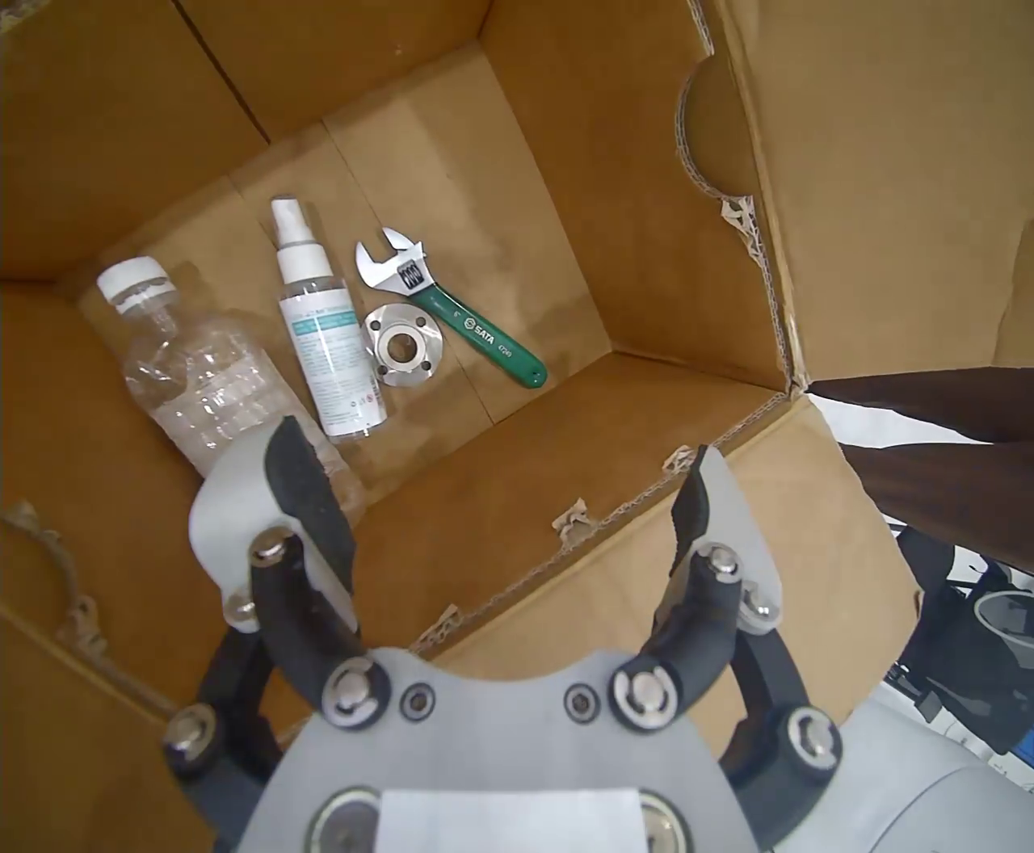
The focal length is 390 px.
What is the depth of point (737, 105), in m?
0.13
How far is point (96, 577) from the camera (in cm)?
13.7
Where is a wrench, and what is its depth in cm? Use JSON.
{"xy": [451, 317], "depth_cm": 26.0}
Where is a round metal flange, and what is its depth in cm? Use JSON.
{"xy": [403, 346], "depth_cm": 26.5}
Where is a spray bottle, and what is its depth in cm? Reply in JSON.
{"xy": [325, 339], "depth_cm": 22.0}
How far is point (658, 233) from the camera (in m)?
0.20
